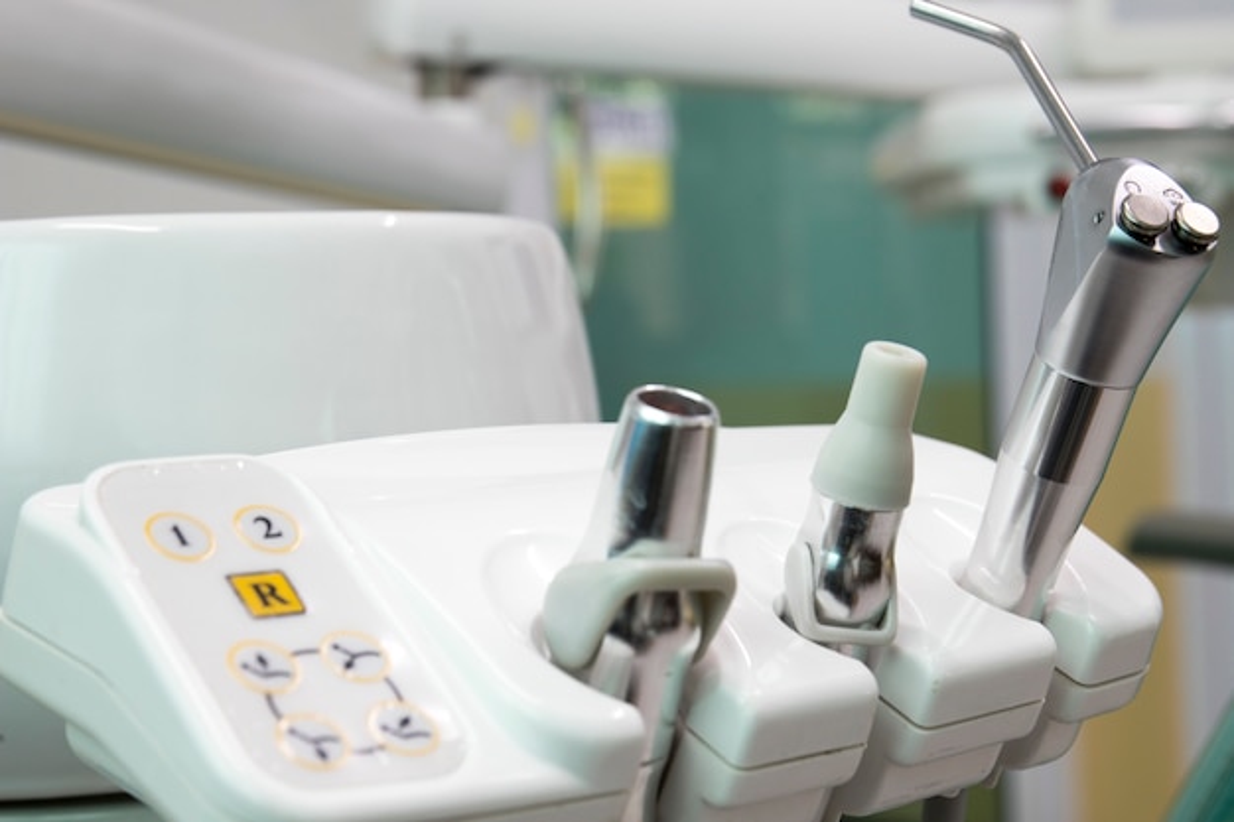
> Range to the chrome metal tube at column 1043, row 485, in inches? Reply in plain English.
The chrome metal tube at column 1043, row 485 has a depth from the camera of 23.5 inches.
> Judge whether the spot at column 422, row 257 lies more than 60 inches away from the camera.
No
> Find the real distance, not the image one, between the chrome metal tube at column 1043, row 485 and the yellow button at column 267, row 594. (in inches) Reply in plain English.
The straight-line distance between the chrome metal tube at column 1043, row 485 and the yellow button at column 267, row 594 is 7.8 inches.
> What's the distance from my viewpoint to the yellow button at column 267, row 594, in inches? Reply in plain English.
From the lens, the yellow button at column 267, row 594 is about 21.7 inches away.
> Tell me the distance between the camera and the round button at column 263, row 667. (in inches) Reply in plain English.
The round button at column 263, row 667 sits 20.8 inches from the camera.
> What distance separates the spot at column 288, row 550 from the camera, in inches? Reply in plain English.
The range from the camera to the spot at column 288, row 550 is 22.4 inches.
